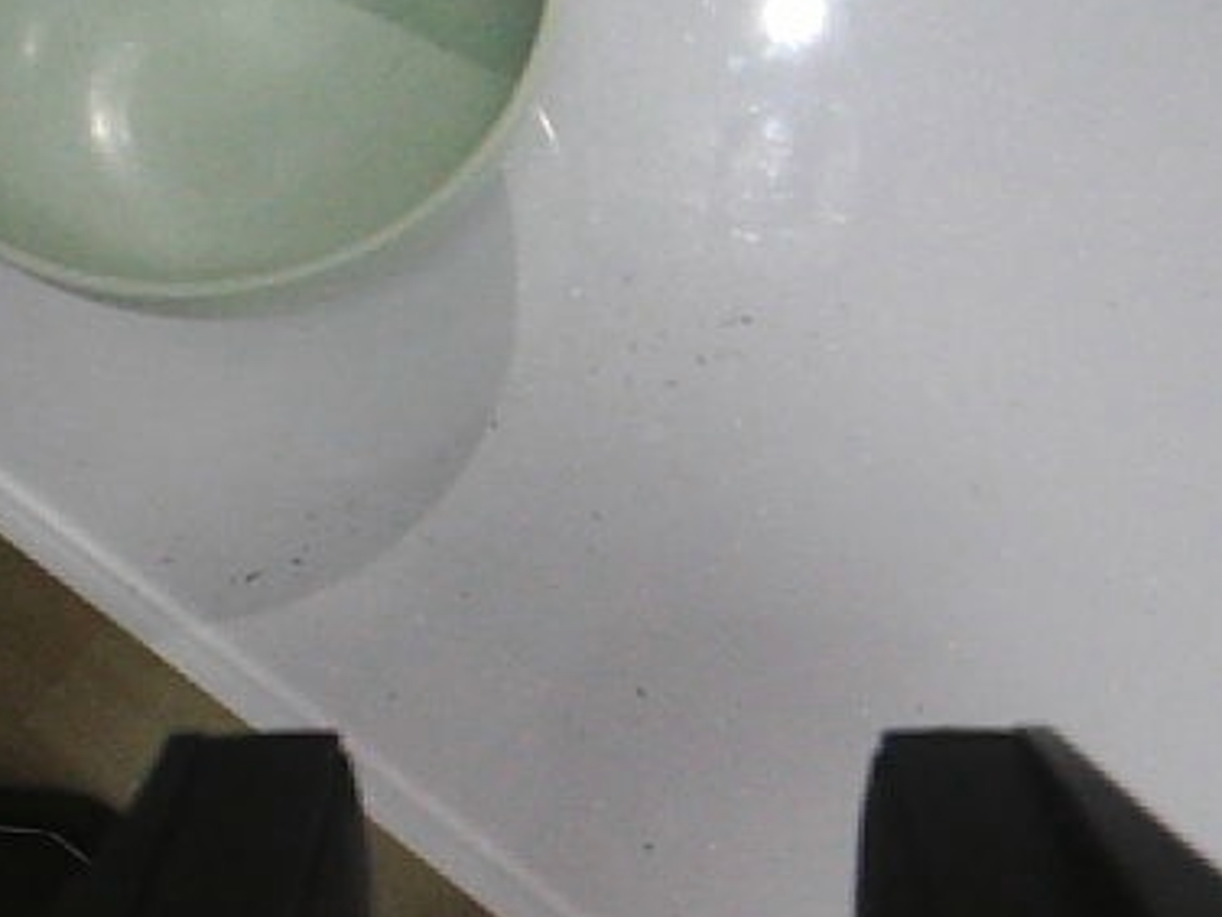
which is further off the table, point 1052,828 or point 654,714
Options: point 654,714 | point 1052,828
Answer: point 1052,828
